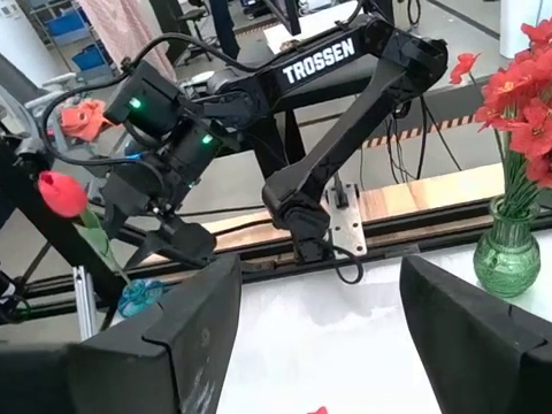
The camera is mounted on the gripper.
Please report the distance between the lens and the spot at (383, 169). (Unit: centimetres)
~211.4 centimetres
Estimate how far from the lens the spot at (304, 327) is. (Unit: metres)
~0.519 metres
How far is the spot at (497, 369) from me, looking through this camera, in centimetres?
~6.1 centimetres
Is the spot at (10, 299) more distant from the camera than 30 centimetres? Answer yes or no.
Yes
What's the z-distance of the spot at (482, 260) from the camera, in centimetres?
~45.1 centimetres
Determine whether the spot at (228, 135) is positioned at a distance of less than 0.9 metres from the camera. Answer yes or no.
Yes
